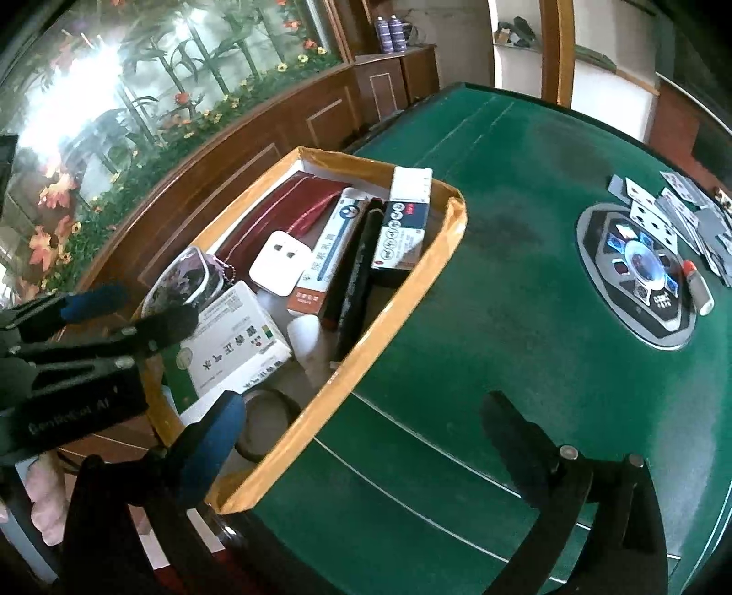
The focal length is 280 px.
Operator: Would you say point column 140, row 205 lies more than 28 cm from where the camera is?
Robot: Yep.
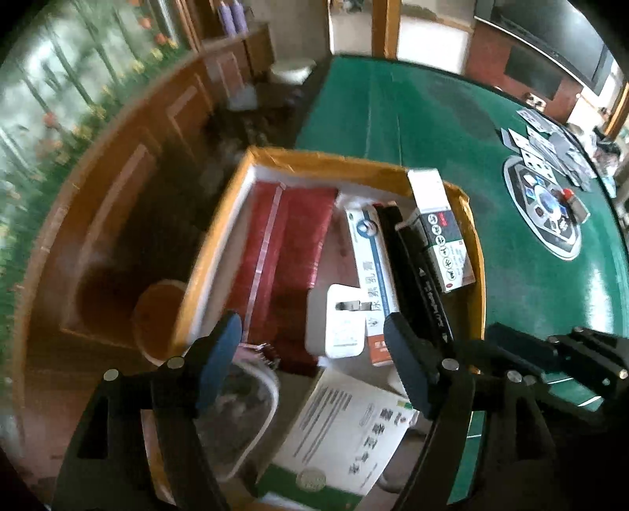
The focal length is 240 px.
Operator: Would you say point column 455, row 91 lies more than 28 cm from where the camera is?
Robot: Yep.
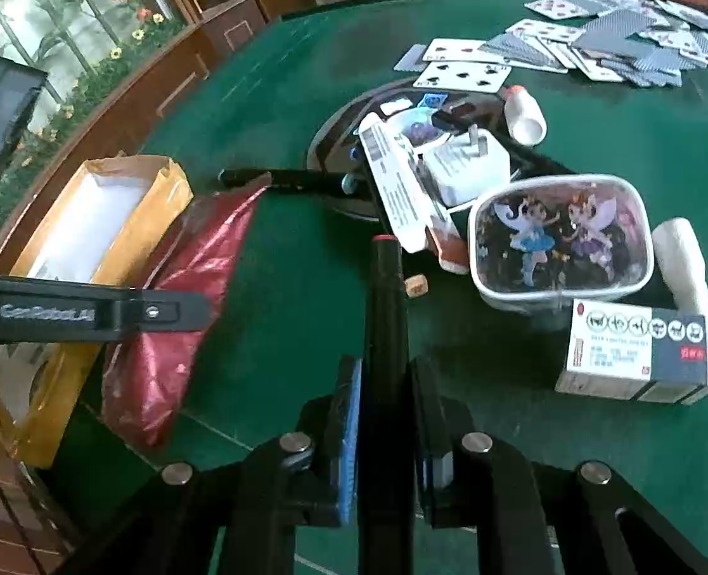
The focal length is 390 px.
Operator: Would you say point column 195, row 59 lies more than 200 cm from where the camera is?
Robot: Nope.
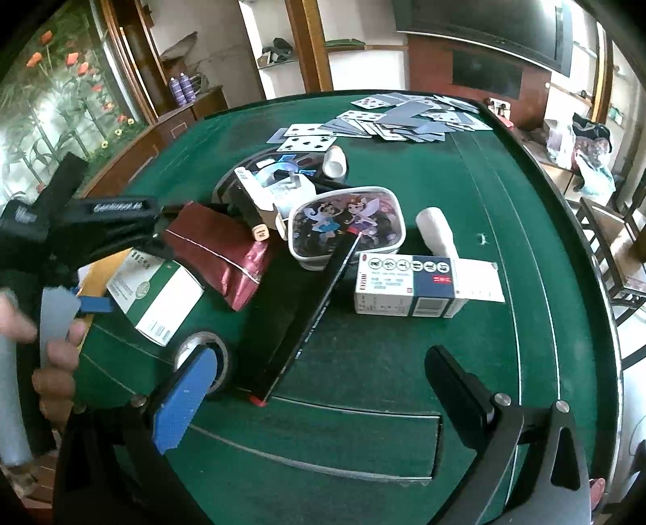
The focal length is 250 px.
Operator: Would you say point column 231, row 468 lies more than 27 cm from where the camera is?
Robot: Nope.
